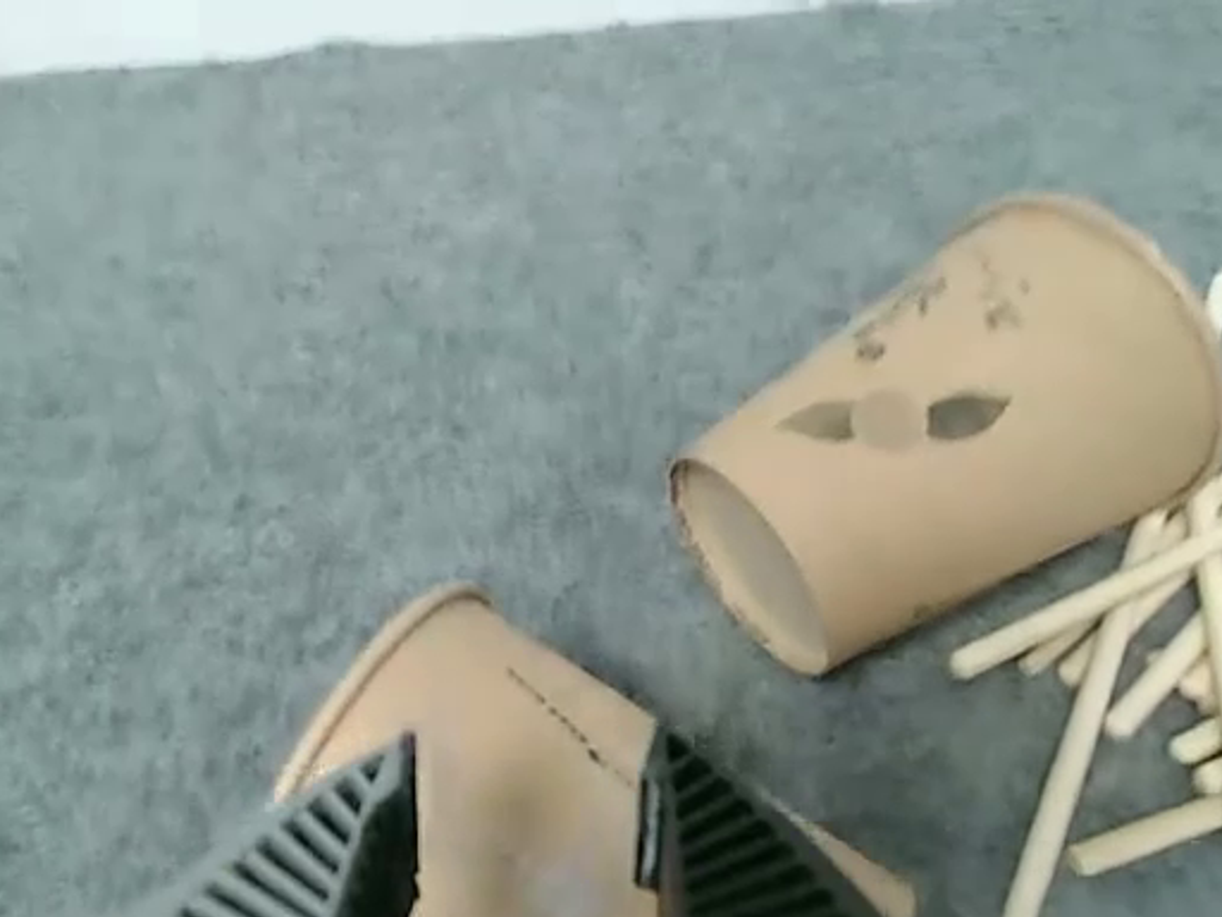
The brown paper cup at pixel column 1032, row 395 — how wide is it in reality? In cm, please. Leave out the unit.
5.4
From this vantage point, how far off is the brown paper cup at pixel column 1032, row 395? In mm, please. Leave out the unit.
179
